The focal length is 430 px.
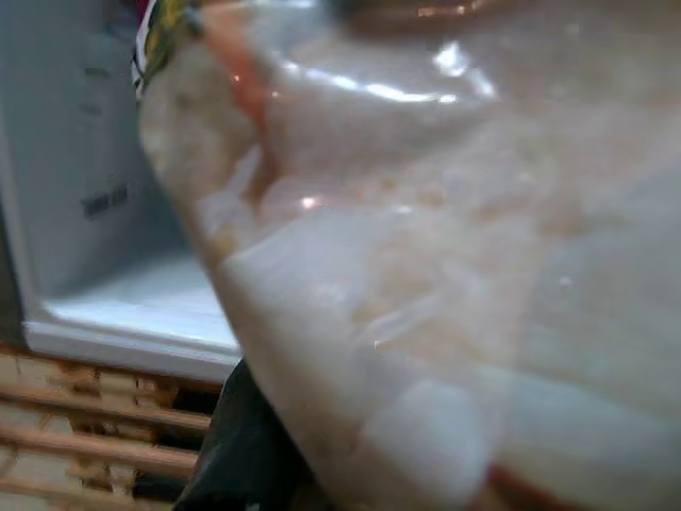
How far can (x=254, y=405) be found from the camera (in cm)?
6.5

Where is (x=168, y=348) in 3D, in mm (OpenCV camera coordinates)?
(-121, 70, 305)

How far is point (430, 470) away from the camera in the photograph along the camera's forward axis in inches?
2.43

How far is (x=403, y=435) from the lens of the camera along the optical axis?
6.4 centimetres

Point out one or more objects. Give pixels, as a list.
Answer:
- bag [447,267]

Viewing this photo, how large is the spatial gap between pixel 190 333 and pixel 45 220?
11.8 centimetres

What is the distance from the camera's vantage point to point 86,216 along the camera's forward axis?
29.0 centimetres

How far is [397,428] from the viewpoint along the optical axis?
64mm

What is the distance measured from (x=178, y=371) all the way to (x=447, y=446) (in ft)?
0.924

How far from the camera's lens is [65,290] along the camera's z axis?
291 millimetres

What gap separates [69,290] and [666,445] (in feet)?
1.076

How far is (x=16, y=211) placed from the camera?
0.252 m

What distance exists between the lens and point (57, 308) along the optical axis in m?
0.290

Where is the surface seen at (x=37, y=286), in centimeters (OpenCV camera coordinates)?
(-19.6, 2.4, 27.8)
